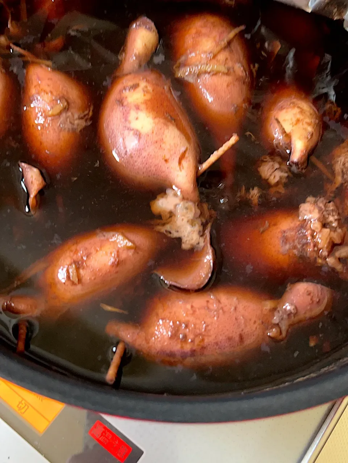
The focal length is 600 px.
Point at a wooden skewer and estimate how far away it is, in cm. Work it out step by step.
Location: (115, 363)
Opposite edges: (108, 383), (122, 340)
Apparent size = sqrt((122 - 108)**2 + (383 - 340)**2) = 45 px
Actual size ~ 2.4 cm
Distance = focal length * actual size / apparent size = 600 * 2.4 / 45 = 32.0 cm
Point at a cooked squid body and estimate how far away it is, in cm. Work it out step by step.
Location: (217, 323)
Opposite edges: (110, 335), (331, 301)
Apparent size = sqrt((331 - 110)**2 + (335 - 301)**2) = 224 px
Actual size ~ 12.8 cm
Distance = focal length * actual size / apparent size = 600 * 12.8 / 224 = 34.3 cm
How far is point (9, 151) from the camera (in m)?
0.359
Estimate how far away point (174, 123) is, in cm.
35.8
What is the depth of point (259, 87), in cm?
38.0
